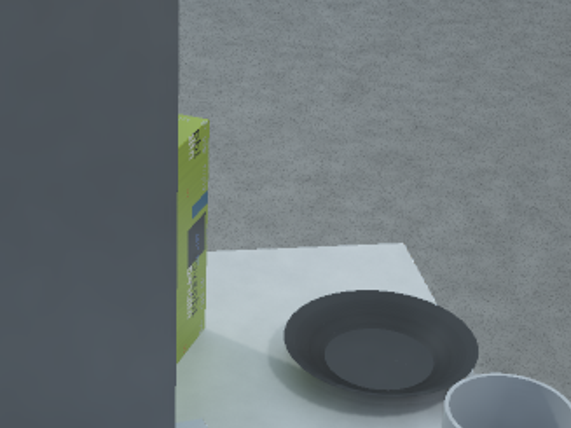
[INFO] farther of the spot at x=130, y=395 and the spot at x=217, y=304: the spot at x=217, y=304
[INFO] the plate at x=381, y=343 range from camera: 44.2 in
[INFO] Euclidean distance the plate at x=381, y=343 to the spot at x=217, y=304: 6.4 in
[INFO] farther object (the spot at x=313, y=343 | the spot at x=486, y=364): the spot at x=486, y=364
